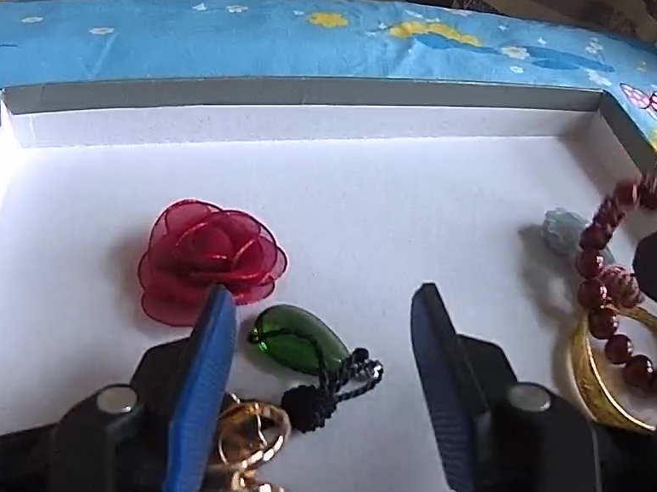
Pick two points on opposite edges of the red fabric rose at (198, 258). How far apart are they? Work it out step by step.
Real size ≈ 4.6 cm
Edge pixels: (137, 279), (272, 233)
Size in the image = √((272 - 137)² + (279 - 233)²) = 143 px
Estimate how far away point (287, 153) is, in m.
0.221
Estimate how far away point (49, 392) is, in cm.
13.2
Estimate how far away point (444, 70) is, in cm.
29.2
